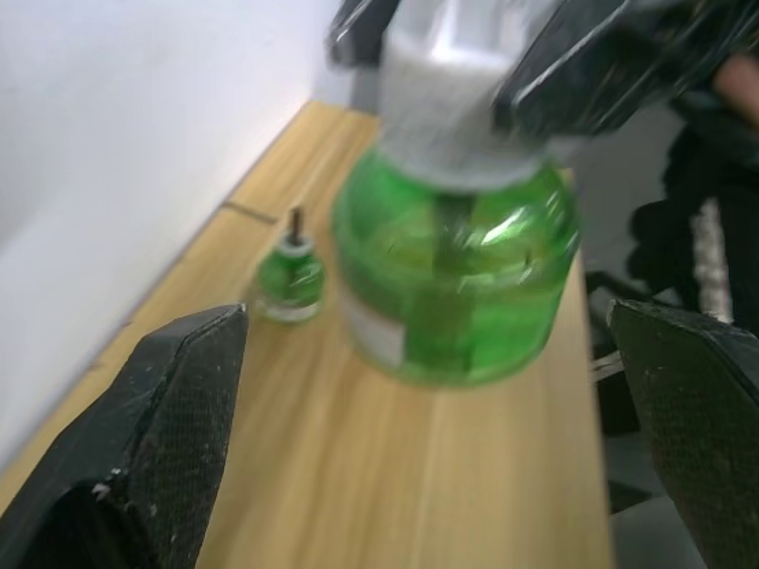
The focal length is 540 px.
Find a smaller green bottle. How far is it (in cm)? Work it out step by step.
Position in the image: (286, 282)
Endpoints: (263, 258), (325, 270)
Span in pixels = sqrt((325 - 263)^2 + (270 - 258)^2) = 63 px
True span: about 4.0 cm
Distance = focal length * true span / span in pixels = 540 * 4.0 / 63 = 34.3 cm
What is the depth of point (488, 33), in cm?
7.7
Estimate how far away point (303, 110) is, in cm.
55.6
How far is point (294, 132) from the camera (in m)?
0.52
